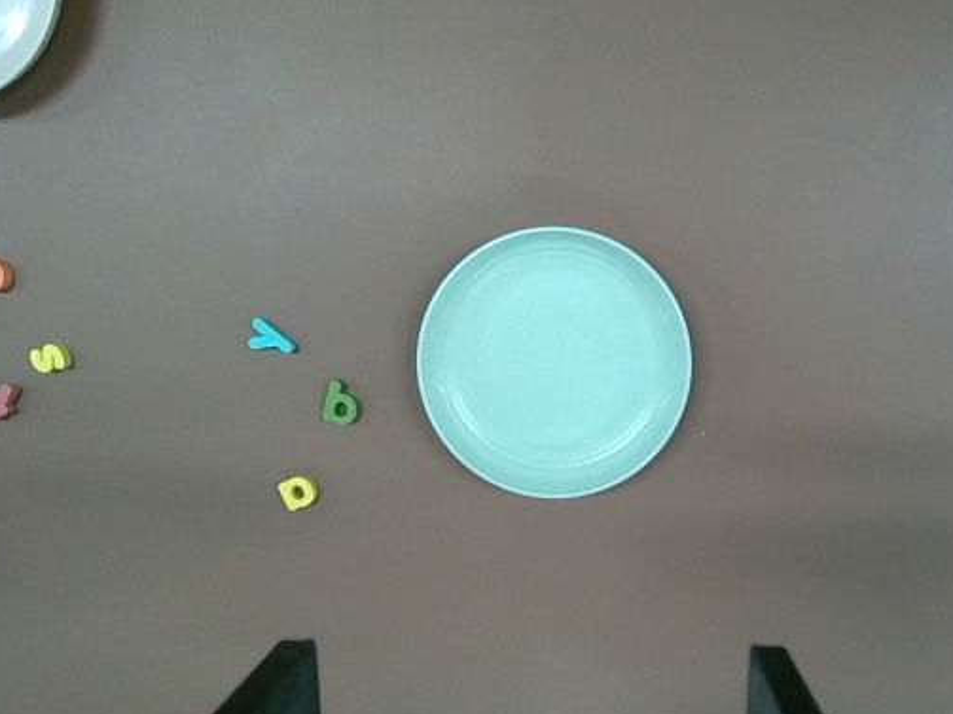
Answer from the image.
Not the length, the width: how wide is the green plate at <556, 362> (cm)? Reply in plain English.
roughly 19.7 centimetres
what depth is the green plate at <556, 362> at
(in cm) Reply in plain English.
About 55.2 centimetres from the camera.
